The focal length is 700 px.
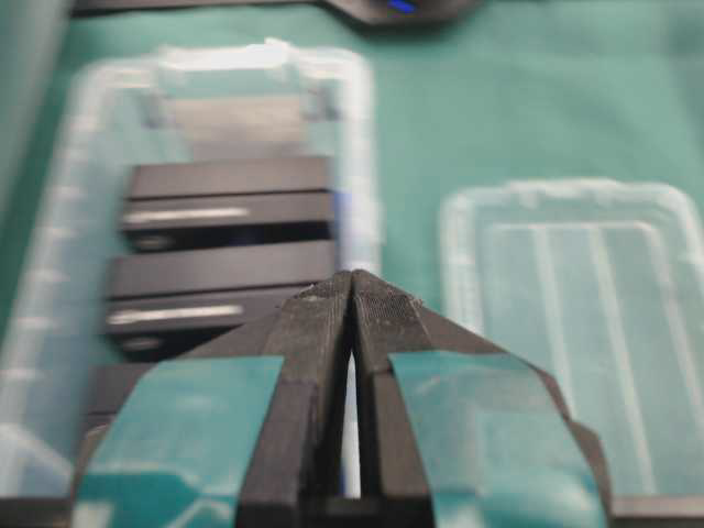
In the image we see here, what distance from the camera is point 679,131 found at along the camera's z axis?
0.632 metres

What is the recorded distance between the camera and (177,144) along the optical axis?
53.4 cm

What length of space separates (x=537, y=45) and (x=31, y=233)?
0.524 metres

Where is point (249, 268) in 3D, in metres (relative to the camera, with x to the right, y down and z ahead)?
(-0.058, 0.006, 0.448)

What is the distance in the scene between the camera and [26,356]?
1.223 feet

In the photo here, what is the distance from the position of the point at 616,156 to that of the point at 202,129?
363 mm

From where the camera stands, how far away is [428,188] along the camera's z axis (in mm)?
622

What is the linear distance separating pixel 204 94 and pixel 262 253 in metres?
0.131

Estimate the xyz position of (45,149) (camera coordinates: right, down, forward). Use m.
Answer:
(-0.287, -0.108, 0.683)

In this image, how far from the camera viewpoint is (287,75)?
48.3 centimetres

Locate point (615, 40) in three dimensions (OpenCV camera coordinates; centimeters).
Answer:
(27.9, -22.2, 70.4)

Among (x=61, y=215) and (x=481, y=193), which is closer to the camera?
(x=61, y=215)

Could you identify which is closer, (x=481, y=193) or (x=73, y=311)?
(x=73, y=311)

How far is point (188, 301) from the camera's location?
438 mm

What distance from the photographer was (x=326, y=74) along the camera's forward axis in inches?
18.92

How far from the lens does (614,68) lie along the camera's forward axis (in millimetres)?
683

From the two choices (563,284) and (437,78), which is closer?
(563,284)

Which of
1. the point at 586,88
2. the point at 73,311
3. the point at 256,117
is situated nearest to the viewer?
the point at 73,311

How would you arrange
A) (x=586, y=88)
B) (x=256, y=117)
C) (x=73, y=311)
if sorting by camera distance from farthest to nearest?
(x=586, y=88)
(x=256, y=117)
(x=73, y=311)

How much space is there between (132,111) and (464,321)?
0.291 m

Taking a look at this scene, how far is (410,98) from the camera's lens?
0.688 meters

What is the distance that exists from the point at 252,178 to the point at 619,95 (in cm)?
38.3

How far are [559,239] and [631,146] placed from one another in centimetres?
12.5
